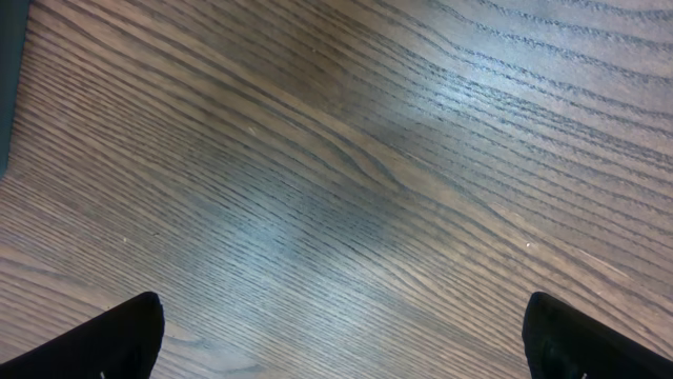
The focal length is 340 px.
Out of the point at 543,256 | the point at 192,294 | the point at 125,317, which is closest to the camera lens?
the point at 125,317

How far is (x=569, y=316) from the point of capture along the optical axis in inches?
2.92

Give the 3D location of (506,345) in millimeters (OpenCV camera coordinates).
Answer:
(98, 90, 196)

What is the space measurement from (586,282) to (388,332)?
0.109m

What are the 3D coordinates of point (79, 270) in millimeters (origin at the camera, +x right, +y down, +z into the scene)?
(-154, 47, 201)

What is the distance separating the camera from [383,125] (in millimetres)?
158

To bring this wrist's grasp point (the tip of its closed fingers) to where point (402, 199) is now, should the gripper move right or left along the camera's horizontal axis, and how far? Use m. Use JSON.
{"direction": "right", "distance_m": 0.033}

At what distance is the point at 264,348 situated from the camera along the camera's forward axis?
0.212 metres

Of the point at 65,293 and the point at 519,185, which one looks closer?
the point at 519,185

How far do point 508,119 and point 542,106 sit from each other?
1.5cm

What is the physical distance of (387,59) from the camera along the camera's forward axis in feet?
0.484

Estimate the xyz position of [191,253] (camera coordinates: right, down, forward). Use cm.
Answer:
(-8.2, 3.5, 19.0)

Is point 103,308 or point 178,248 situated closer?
point 178,248

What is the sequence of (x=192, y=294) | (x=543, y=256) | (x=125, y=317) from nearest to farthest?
(x=125, y=317), (x=543, y=256), (x=192, y=294)

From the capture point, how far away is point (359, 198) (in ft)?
0.561

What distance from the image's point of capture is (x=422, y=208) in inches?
6.71

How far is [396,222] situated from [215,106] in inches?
4.13

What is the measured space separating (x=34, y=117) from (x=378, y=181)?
17.5 centimetres

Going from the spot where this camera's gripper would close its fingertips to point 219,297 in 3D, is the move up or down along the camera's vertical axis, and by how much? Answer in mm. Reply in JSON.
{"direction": "down", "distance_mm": 29}

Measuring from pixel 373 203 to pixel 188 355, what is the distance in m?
0.159

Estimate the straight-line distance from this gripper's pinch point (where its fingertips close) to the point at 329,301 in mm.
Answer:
104

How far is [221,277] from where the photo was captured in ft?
0.639

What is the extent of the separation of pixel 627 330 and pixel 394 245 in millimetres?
138

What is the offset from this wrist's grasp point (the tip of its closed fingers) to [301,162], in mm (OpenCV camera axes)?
(-17, -47, 72)

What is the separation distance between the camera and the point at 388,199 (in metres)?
0.170

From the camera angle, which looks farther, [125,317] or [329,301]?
[329,301]

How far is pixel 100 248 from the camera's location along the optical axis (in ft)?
0.638
